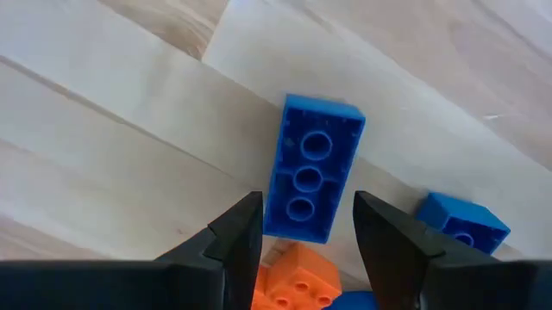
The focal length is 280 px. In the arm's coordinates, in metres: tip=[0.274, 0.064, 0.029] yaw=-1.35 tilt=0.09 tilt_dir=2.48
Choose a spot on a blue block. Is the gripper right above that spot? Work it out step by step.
Blue block: at (323, 123)
Spot straight below the gripper: (305, 188)
Gap right in the picture ≈ 0.005 m
Gap up in the picture ≈ 0.029 m
Picture right, in the arm's axes = (cos(yaw), sin(yaw)) = (cos(-1.35), sin(-1.35)) = (0.219, -0.976)
Picture up, in the arm's axes = (-sin(yaw), cos(yaw)) = (0.976, 0.219)
Move = gap right × picture right + gap up × picture up = 0.005 × (0.219, -0.976) + 0.029 × (0.976, 0.219) = (0.029, 0.001) m
New position = tip + move = (0.274, 0.064) + (0.029, 0.001) = (0.303, 0.065) m
Distance to move = √(0.029² + 0.001²) = 0.029 m
Lined up (within 0.02 m)? 0.029 ≥ 0.02, so no
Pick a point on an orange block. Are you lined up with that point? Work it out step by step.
Orange block: at (304, 284)
Spot straight below the gripper: (305, 188)
Gap right in the picture ≈ 0.002 m
Gap up in the picture ≈ -0.065 m
Picture right, in the arm's axes = (cos(yaw), sin(yaw)) = (cos(-1.35), sin(-1.35)) = (0.219, -0.976)
Picture up, in the arm's axes = (-sin(yaw), cos(yaw)) = (0.976, 0.219)
Move = gap right × picture right + gap up × picture up = 0.002 × (0.219, -0.976) + (-0.065) × (0.976, 0.219) = (-0.063, -0.016) m
New position = tip + move = (0.274, 0.064) + (-0.063, -0.016) = (0.211, 0.048) m
Distance to move = √((-0.063)² + (-0.016)²) = 0.065 m
Lined up (within 0.02 m)? 0.065 ≥ 0.02, so no
